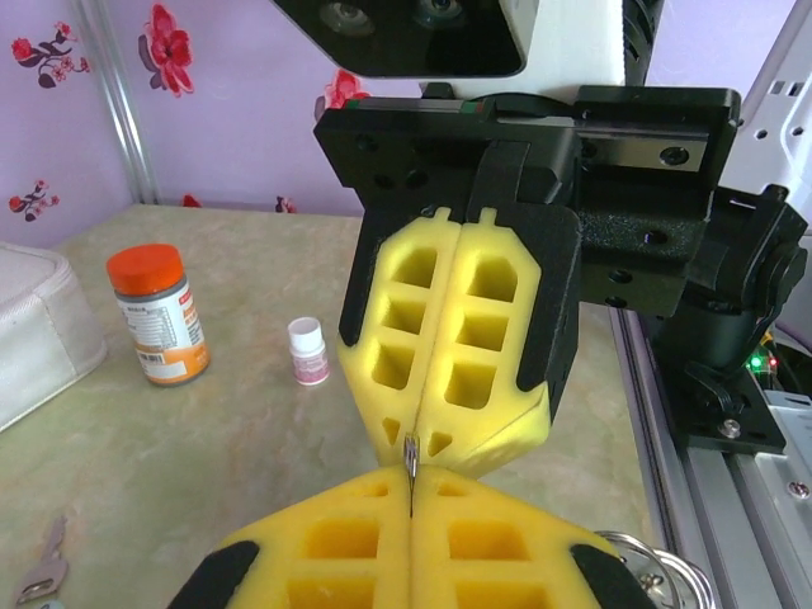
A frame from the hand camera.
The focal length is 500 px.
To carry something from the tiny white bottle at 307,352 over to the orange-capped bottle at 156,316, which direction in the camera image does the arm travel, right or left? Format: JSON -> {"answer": "left"}
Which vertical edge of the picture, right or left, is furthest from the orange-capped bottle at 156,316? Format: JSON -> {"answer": "right"}
